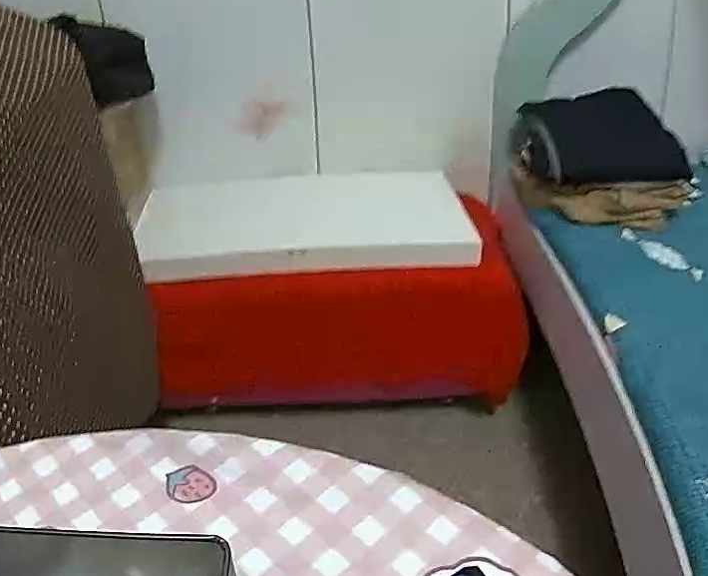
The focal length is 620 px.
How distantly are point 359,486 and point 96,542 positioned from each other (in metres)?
0.136

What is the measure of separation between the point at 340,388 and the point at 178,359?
316 mm

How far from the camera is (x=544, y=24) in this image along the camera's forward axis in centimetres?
113.5

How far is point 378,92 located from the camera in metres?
1.223

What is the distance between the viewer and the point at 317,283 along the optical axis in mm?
1059

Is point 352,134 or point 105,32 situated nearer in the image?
point 105,32

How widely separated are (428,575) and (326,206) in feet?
3.219

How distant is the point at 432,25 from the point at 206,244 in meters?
0.626

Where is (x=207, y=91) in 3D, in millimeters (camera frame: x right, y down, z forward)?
(-274, -405, 1186)

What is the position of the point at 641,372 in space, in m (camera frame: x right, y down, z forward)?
(0.400, 0.095, 0.776)

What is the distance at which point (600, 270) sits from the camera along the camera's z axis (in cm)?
96.1

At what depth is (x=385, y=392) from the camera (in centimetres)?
120.9

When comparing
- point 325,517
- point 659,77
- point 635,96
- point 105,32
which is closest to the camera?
point 325,517

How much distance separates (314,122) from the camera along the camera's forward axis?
124.8 centimetres

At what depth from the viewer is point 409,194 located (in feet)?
4.024

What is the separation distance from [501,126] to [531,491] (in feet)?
2.377

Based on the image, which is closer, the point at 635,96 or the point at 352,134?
the point at 635,96

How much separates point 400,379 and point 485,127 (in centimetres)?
56.4

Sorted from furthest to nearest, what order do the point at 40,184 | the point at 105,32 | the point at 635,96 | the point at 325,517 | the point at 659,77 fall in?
1. the point at 659,77
2. the point at 635,96
3. the point at 105,32
4. the point at 40,184
5. the point at 325,517

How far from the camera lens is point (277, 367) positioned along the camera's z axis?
1142mm

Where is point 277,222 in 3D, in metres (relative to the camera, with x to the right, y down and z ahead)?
(-0.138, -0.123, 1.138)

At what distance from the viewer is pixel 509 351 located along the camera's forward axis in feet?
3.835

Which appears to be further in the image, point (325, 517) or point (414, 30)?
point (414, 30)
